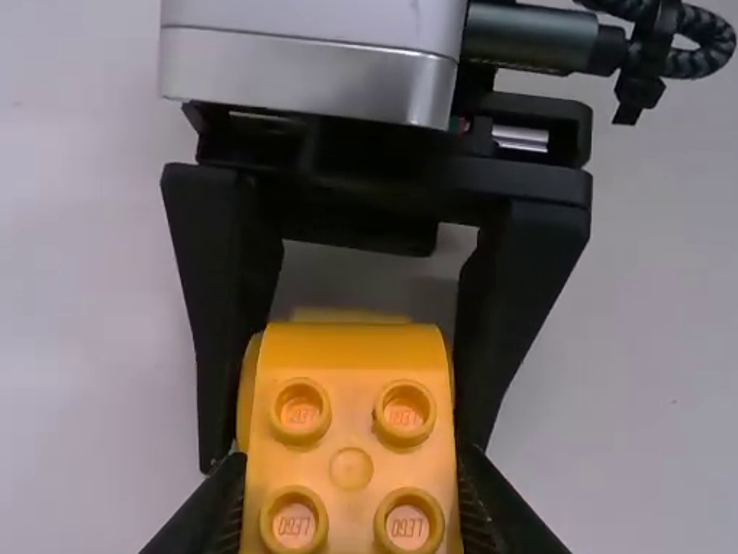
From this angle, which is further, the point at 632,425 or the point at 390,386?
the point at 632,425

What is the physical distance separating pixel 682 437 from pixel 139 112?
248mm

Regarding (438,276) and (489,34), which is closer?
(489,34)

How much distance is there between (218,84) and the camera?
83mm

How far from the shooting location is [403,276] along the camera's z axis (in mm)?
205

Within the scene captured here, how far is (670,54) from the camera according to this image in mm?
91

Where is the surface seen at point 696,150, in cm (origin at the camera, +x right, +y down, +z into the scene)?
(14.4, -5.6, 25.1)

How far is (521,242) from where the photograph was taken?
128mm

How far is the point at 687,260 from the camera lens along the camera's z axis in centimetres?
21.5

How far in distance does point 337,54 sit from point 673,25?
0.054 metres

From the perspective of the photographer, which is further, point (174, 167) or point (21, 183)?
point (21, 183)

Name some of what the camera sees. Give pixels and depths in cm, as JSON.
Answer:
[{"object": "rounded yellow block", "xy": [351, 422], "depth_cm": 9.2}]

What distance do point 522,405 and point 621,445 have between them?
0.030 meters

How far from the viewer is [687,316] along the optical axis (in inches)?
7.88

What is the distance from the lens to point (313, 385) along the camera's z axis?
9.2 cm

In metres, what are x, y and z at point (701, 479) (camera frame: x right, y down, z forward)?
(0.097, 0.059, 0.167)

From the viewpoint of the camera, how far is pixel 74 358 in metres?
0.181

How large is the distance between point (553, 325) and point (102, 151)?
195mm
